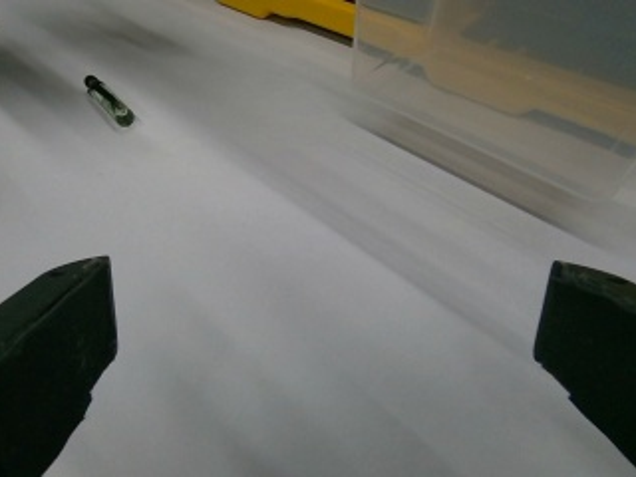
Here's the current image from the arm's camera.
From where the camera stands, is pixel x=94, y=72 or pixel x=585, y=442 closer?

pixel x=585, y=442

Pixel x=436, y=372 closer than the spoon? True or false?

I don't see the spoon anywhere in the frame.

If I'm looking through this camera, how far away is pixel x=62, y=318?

6.1 cm

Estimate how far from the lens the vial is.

23.0 cm

